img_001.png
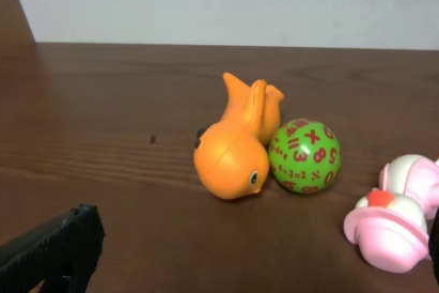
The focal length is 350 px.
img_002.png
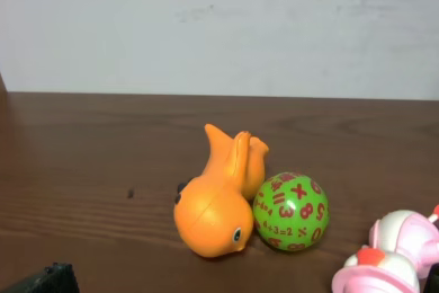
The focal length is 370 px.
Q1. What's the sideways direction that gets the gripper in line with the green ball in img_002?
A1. right

